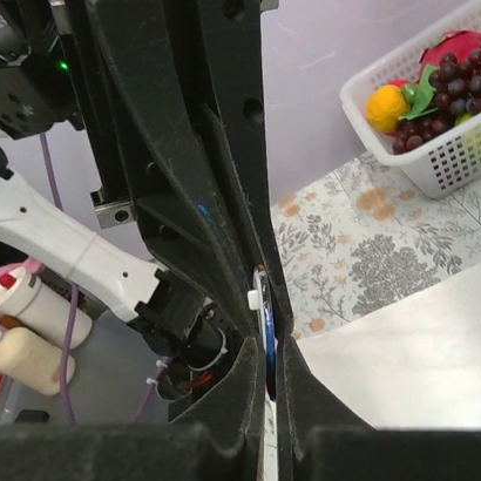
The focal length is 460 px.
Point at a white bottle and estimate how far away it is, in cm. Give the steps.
Position in the image: (24, 357)
Endpoints: (1, 372), (24, 328)
Size in the image = √((24 - 1)² + (372 - 328)²) = 50 px
True size ≈ 7.8 cm
Distance = focal length · true size / size in the image = 460 · 7.8 / 50 = 71.8 cm
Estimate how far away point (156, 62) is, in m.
0.15
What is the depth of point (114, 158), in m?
0.19
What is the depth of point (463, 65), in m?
0.53
